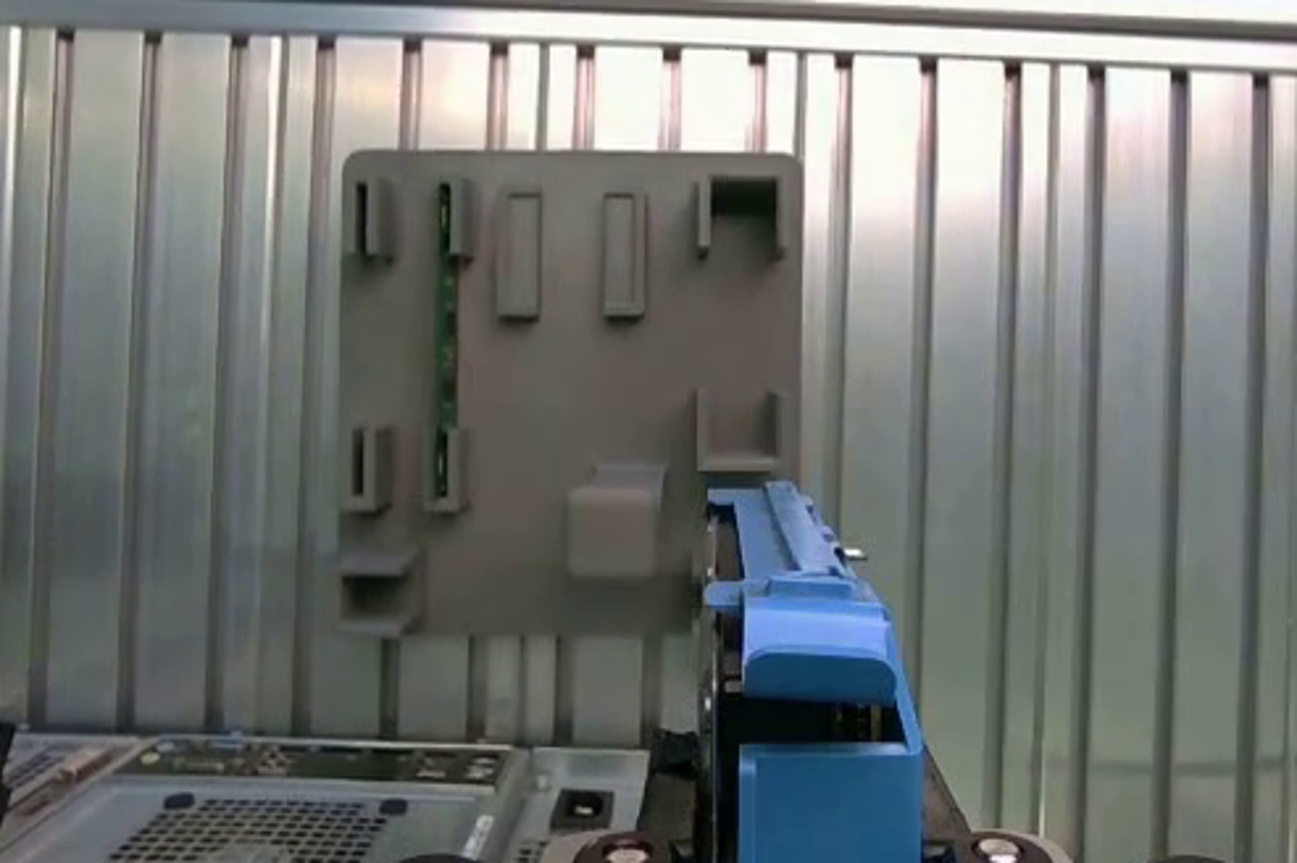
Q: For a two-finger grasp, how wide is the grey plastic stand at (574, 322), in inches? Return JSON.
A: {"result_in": 8.0}
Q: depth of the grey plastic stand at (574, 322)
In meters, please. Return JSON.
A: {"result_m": 0.465}
